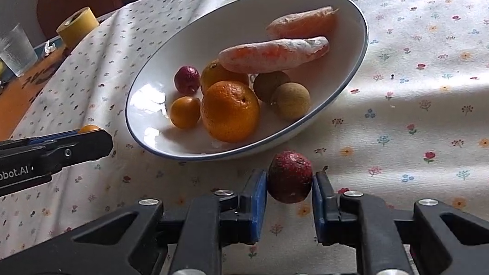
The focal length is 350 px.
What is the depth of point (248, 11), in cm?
33.9
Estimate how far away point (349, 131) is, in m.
0.23
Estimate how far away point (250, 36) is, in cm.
33.2
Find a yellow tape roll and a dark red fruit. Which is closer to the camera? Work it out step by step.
Yellow tape roll: at (81, 23), depth ≈ 53.7 cm
Dark red fruit: at (291, 173), depth ≈ 12.8 cm
Depths: 12.8 < 53.7
Closer: dark red fruit
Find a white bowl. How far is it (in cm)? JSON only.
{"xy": [241, 22], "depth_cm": 33.8}
